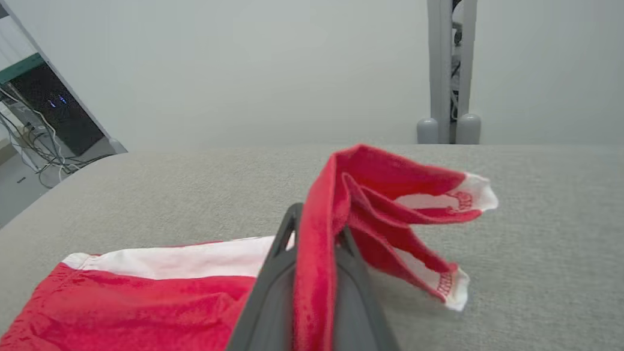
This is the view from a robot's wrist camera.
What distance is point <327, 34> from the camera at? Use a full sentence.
Seen from the camera, point <327, 34> lies at a depth of 52.7 centimeters.
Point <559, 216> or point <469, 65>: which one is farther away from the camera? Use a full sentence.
Out of point <559, 216> and point <469, 65>, the one further from the camera is point <469, 65>.
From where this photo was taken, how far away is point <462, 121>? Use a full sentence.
Measured from the camera, point <462, 121> is 54.6 centimeters away.
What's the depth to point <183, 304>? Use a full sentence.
The z-distance from the camera to point <183, 304> is 19.3 centimeters.
